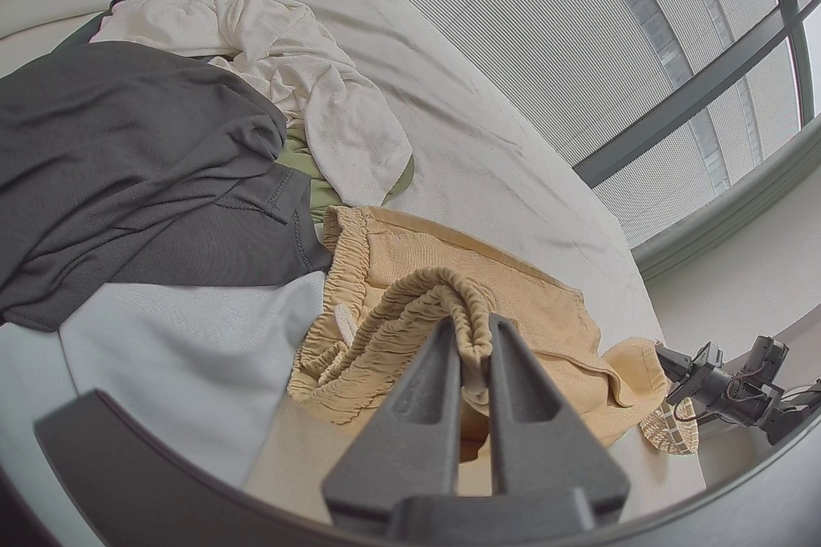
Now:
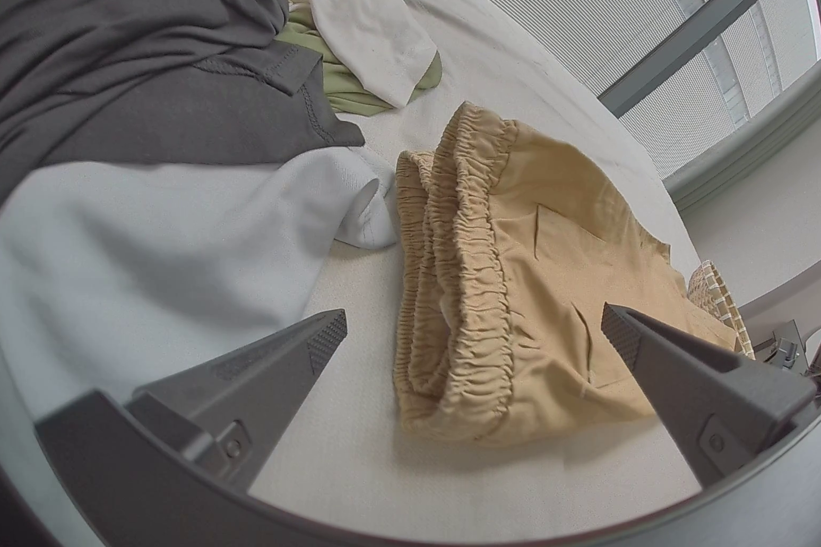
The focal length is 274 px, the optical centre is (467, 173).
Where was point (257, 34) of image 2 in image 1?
[260, 164]
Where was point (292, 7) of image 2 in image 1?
[290, 124]
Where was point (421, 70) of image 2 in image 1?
[393, 179]
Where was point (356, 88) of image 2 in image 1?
[336, 202]
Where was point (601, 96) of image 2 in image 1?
[582, 164]
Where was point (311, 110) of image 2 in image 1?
[299, 236]
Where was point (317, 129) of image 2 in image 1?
[301, 254]
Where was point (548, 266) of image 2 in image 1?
hidden
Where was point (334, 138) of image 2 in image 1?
[313, 263]
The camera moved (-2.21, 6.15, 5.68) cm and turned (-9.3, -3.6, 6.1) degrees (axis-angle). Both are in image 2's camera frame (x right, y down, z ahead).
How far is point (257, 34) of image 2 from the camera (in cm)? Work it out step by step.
Match in image 1: (260, 164)
Lens distortion: too large to triangulate
Estimated depth ≈ 12.5 cm
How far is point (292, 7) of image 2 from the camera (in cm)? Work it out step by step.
Match in image 1: (290, 124)
Lens distortion: too large to triangulate
Estimated depth ≈ 16.5 cm
